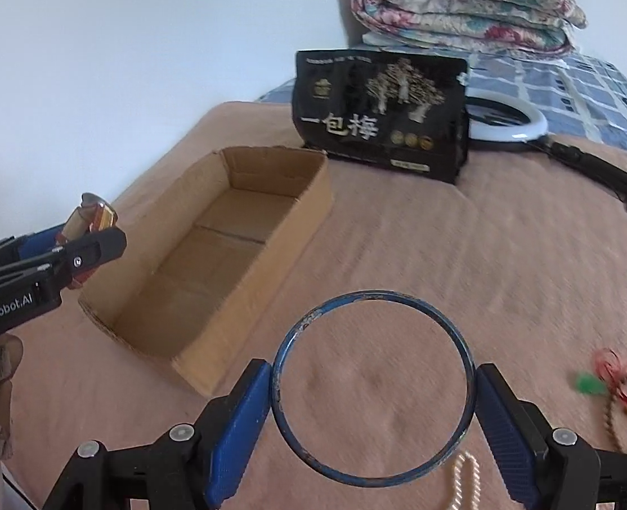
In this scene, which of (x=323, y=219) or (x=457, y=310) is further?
(x=323, y=219)

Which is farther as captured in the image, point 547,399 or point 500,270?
point 500,270

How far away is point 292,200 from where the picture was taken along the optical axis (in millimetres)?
409

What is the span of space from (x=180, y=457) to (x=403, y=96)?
15.96 inches

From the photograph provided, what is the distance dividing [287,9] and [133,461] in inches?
39.30

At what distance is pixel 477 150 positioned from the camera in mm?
433

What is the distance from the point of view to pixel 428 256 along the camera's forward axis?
31.5cm

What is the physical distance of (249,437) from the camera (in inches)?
3.53

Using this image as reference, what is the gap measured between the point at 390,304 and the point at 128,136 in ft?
1.765

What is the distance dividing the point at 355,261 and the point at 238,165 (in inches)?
8.25

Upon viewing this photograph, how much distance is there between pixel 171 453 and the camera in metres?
0.068

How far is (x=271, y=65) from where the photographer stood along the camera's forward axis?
802mm

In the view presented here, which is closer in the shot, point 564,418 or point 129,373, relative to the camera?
point 564,418

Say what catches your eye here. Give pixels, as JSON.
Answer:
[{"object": "blue bangle", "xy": [374, 389]}]

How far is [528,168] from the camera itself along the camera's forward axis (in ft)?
1.283

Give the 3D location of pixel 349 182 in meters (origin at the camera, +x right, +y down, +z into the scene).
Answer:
(0.043, -0.091, 0.424)

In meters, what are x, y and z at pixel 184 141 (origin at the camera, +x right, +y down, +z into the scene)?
(-0.260, -0.223, 0.627)

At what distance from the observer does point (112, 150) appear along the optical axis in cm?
51.6
